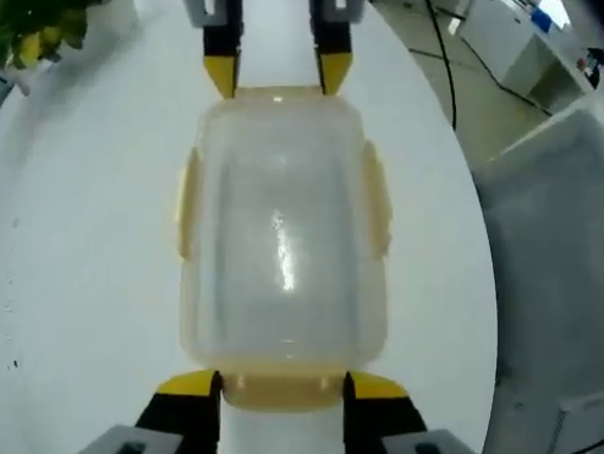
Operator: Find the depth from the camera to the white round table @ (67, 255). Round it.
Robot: The white round table @ (67, 255) sits about 8 inches away.
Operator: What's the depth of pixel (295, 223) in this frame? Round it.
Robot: 8 inches or so.
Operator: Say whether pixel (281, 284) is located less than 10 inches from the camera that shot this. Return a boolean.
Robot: true
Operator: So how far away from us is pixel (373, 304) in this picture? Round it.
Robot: Pixel (373, 304) sits about 8 inches away.
